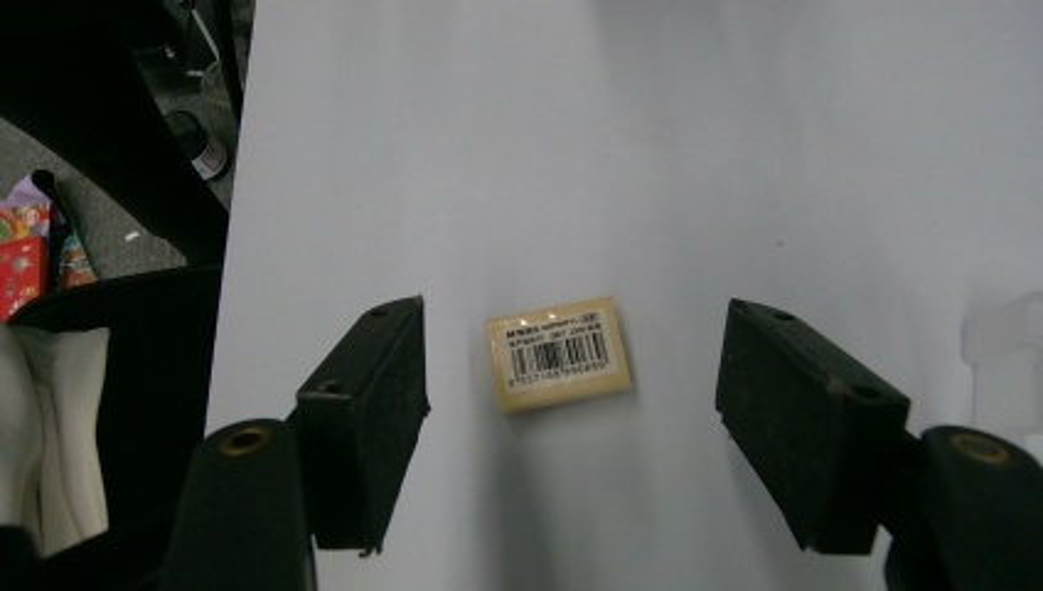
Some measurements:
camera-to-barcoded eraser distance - 0.130 m
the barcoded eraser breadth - 0.031 m
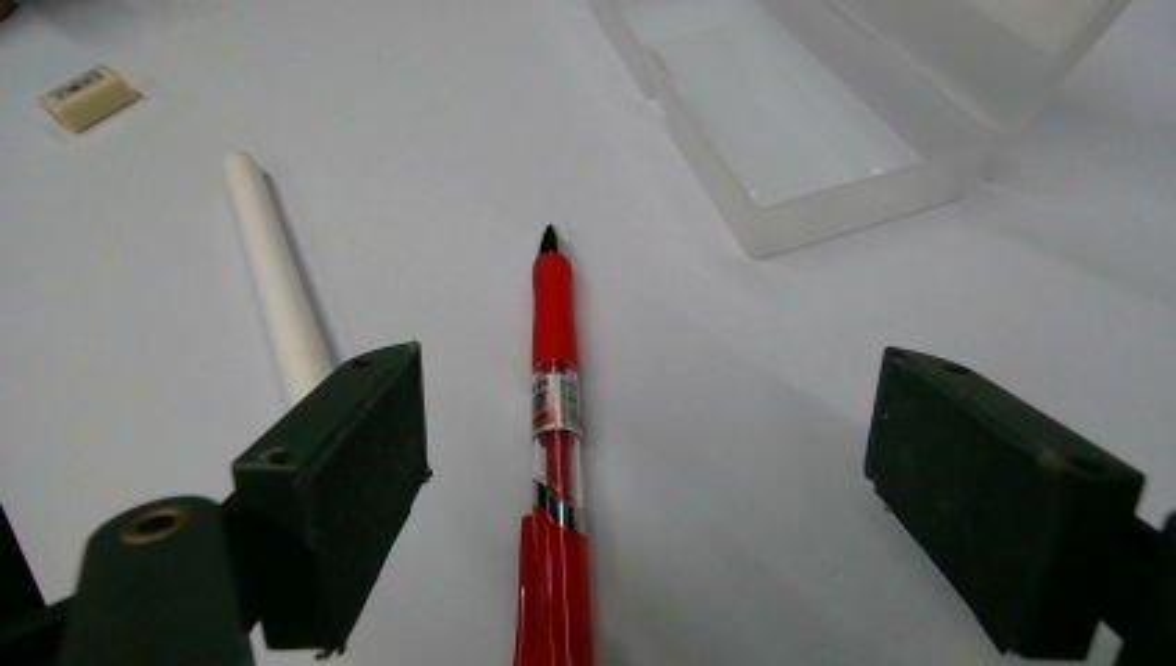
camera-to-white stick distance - 0.172 m
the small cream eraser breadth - 0.020 m
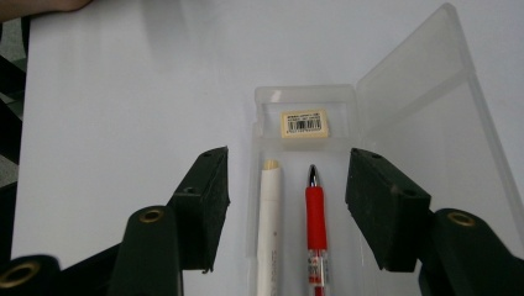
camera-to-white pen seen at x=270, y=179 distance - 0.178 m
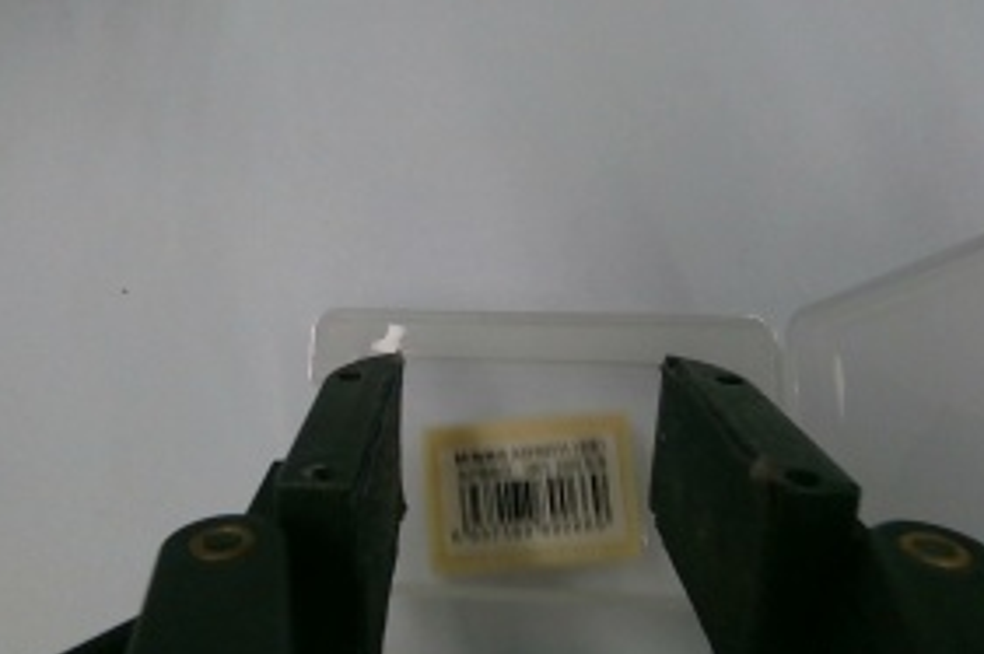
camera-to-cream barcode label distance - 0.117 m
